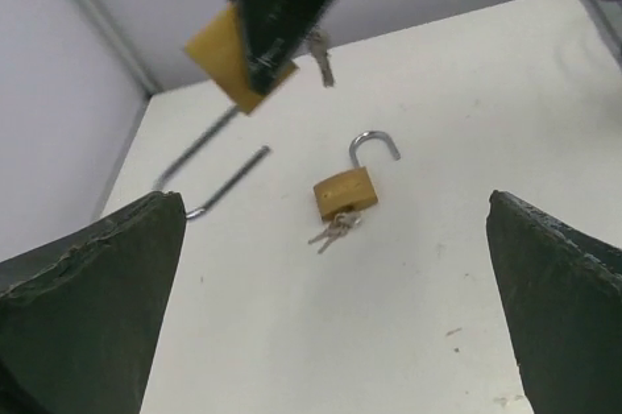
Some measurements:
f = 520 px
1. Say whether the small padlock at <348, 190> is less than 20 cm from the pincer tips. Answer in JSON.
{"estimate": false}
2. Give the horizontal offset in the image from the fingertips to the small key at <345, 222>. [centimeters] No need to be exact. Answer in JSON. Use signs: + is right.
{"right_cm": 1}
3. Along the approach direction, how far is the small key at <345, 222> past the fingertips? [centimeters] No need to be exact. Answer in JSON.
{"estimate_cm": 22}
